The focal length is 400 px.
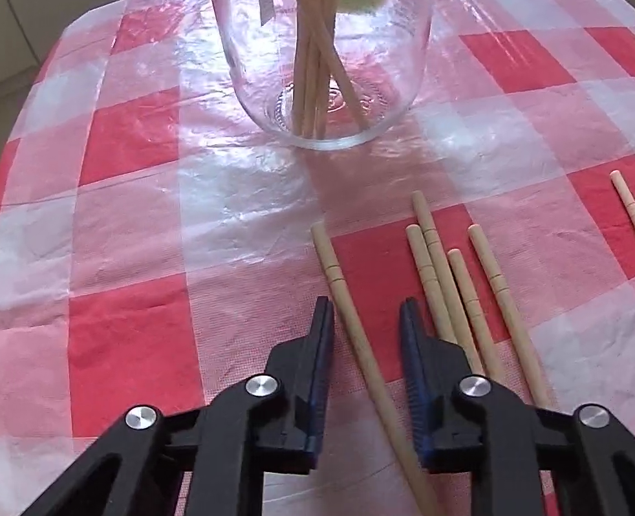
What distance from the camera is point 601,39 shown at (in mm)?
196

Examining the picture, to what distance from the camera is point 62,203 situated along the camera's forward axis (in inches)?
6.39

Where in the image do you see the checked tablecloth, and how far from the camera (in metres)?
(139, 189), 0.163 metres

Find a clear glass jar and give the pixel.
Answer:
(323, 2)

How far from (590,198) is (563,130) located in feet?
0.137

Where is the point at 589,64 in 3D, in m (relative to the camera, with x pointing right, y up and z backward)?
(0.168, 0.118, -0.184)

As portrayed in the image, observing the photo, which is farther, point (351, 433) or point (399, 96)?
point (399, 96)

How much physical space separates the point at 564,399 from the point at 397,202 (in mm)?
97

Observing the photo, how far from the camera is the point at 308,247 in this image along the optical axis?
146 mm

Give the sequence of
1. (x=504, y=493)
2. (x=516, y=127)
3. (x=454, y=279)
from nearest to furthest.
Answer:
(x=504, y=493)
(x=454, y=279)
(x=516, y=127)

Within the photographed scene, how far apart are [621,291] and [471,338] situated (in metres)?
0.069

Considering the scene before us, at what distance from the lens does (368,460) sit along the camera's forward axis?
0.362ft

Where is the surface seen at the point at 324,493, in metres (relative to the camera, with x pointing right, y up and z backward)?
(0.000, -0.072, -0.106)

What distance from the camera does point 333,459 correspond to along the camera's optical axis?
0.111m

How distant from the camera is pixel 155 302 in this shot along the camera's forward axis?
13.9cm

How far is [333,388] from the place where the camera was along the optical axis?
4.80 inches

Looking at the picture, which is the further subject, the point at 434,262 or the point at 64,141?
the point at 64,141

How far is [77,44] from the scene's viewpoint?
0.229m

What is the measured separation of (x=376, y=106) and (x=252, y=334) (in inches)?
3.95
